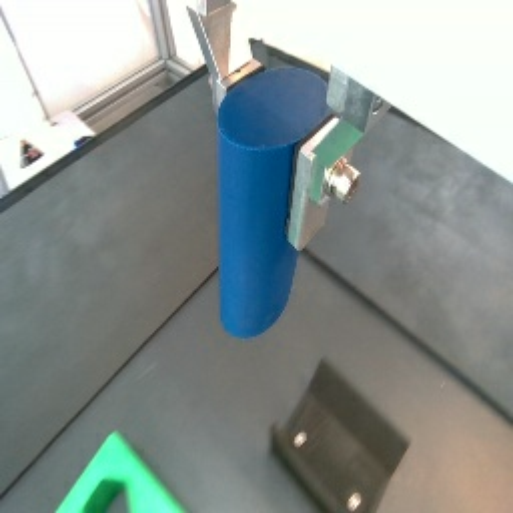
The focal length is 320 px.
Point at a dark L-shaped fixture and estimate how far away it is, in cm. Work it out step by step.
Location: (337, 447)
Edges: (302, 483), (374, 408)
Apparent span = sqrt((374 - 302)^2 + (483 - 408)^2) = 104 px
Physical span ≈ 11.3 cm
Distance = focal length * physical span / apparent span = 320 * 11.3 / 104 = 34.8 cm
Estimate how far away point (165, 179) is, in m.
0.48
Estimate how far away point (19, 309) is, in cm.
38.1
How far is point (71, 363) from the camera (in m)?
0.41
